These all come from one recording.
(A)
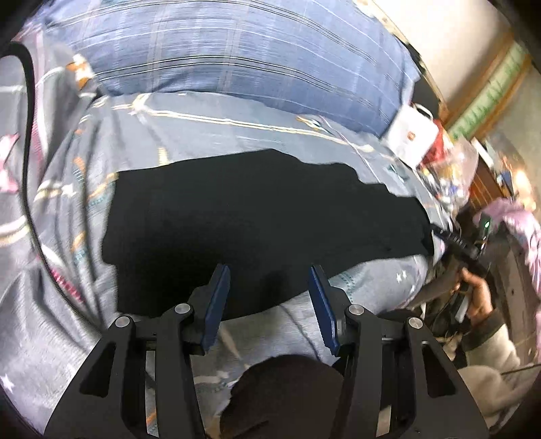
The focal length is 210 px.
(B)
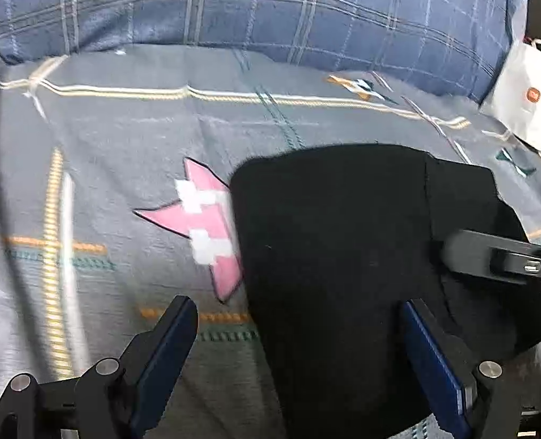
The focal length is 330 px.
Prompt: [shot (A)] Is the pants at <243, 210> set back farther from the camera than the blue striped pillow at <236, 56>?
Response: no

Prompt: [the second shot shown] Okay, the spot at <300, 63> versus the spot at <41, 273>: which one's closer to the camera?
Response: the spot at <41, 273>

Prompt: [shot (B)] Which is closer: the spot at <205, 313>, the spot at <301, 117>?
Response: the spot at <205, 313>

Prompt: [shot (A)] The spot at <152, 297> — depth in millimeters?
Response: around 117 millimetres

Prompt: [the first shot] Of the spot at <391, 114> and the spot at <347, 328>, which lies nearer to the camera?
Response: the spot at <347, 328>

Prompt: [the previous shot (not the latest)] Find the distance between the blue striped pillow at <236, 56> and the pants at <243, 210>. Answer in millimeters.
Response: around 370 millimetres

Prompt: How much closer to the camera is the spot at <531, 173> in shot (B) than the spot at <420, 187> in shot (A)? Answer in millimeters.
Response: 195 millimetres

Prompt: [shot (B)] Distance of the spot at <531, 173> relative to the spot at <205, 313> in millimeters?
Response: around 522 millimetres

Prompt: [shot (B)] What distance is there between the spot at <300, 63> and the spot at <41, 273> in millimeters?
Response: around 438 millimetres

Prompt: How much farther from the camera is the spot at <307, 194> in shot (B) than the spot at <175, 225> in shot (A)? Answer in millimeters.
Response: 32 millimetres

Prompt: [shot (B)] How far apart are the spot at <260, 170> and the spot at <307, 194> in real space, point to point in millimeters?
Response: around 37 millimetres

